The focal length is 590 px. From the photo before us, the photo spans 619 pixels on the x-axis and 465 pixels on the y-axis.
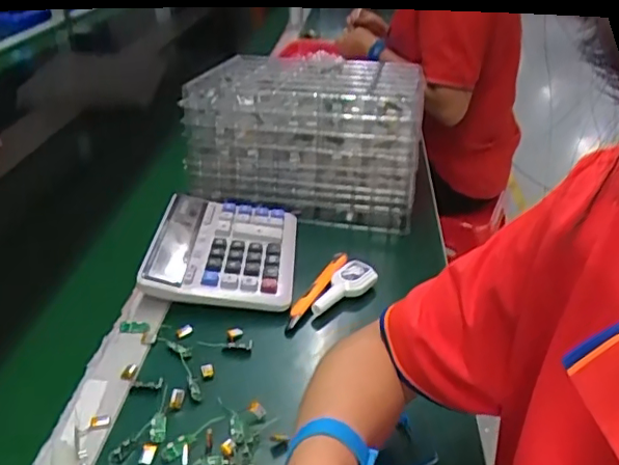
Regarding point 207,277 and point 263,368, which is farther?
point 207,277

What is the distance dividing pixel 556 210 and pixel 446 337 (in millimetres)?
100

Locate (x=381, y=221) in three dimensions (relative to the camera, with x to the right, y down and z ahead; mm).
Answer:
(92, -14, 748)

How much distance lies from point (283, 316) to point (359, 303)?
3.36 inches

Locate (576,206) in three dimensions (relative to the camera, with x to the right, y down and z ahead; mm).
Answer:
(138, -14, 304)

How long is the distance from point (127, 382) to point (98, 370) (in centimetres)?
3.5

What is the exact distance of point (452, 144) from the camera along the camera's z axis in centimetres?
109.7

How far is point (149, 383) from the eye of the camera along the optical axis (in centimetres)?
50.5

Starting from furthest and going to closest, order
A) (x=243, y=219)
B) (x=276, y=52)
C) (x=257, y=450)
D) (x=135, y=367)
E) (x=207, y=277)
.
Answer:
(x=276, y=52) → (x=243, y=219) → (x=207, y=277) → (x=135, y=367) → (x=257, y=450)

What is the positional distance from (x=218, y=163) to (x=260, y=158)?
0.056 meters

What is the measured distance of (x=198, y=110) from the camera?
72.0 centimetres

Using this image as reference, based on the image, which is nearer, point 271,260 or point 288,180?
point 271,260

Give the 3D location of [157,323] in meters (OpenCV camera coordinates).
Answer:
(-0.149, 0.089, 0.577)

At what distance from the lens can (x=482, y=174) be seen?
1.196 metres

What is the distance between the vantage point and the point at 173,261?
0.923 metres

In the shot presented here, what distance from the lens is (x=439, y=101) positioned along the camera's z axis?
1028mm

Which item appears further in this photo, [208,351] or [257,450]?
[208,351]

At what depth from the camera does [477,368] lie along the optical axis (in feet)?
1.167

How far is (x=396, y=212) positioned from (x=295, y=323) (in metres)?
0.225

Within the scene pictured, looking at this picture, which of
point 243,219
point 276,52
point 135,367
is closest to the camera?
point 135,367

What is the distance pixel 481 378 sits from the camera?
0.357 m

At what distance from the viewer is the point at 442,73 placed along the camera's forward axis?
1.013 meters

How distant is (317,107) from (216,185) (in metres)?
0.171
